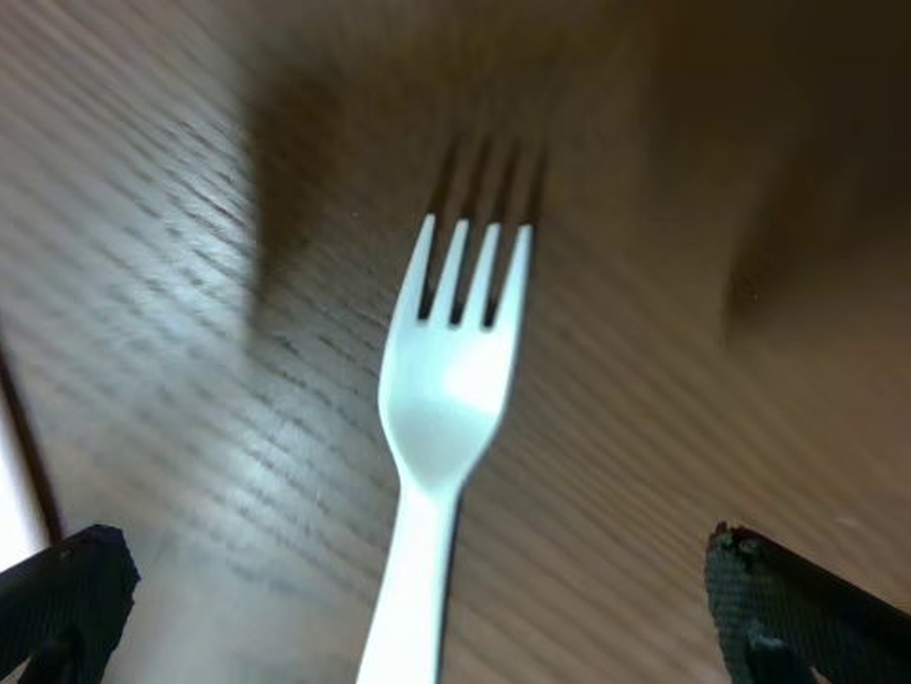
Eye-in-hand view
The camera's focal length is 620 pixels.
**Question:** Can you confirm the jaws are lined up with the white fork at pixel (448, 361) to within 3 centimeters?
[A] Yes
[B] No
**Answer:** A

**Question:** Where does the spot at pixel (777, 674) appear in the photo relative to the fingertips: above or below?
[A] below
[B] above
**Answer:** A

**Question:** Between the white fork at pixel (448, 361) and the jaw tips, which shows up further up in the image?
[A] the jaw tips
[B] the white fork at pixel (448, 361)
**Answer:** B

